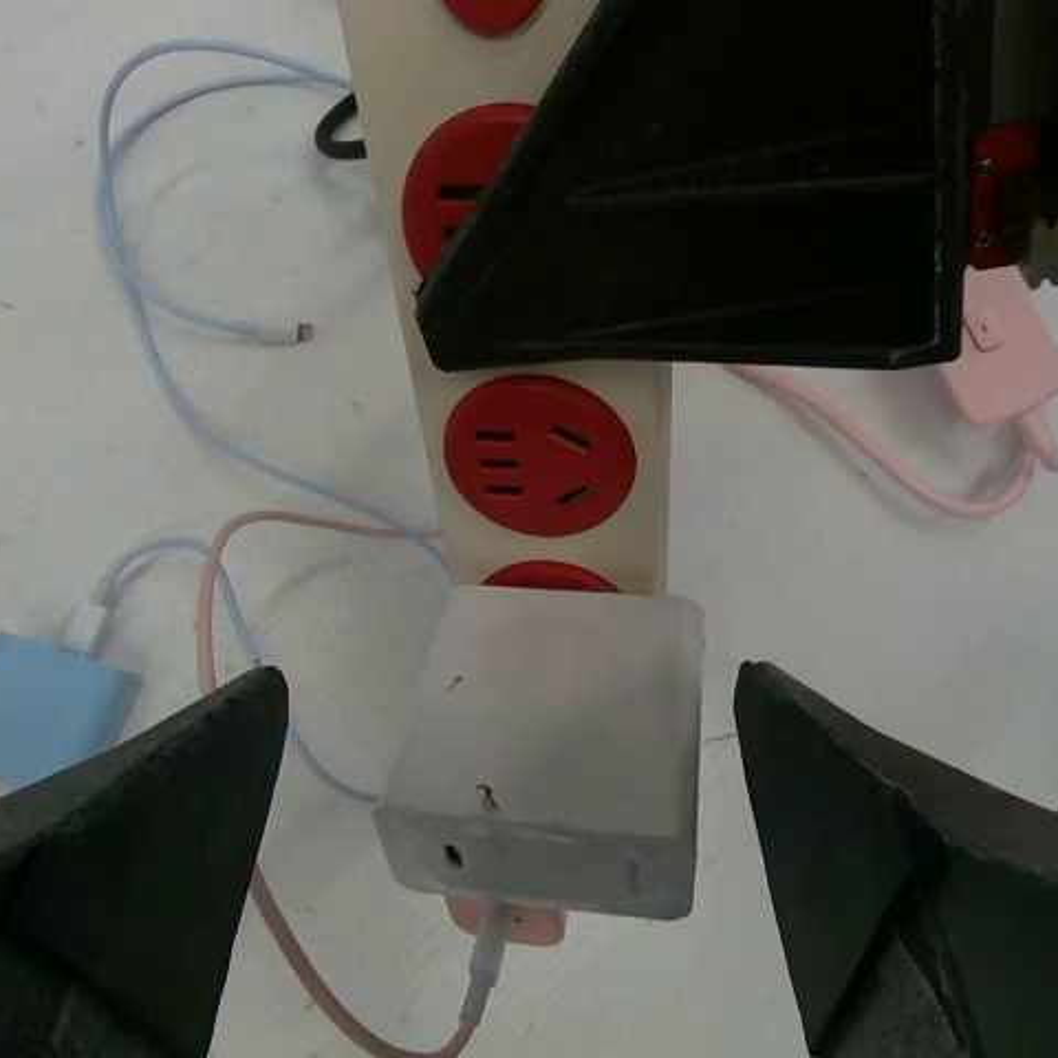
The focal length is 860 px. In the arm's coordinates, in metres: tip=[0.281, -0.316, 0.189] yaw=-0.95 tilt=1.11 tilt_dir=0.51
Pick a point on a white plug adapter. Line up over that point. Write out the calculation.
White plug adapter: at (543, 781)
Where the gripper would land: (498, 685)
Error right in the image ≈ 0.006 m
Error up in the image ≈ -0.017 m
Image right, in the arm's axes = (cos(yaw), sin(yaw)) = (cos(-0.95), sin(-0.95)) = (0.582, -0.813)
Image up, in the arm's axes = (-sin(yaw), cos(yaw)) = (0.813, 0.582)
Move = error right × image right + error up × image up = 0.006 × (0.582, -0.813) + (-0.017) × (0.813, 0.582) = (-0.010, -0.015) m
Target = tip + move = (0.281, -0.316) + (-0.010, -0.015) = (0.271, -0.331) m
Length of the move = √((-0.010)² + (-0.015)²) = 0.018 m
Lined up to begin with (within 0.02 m)? 0.018 < 0.02, so yes
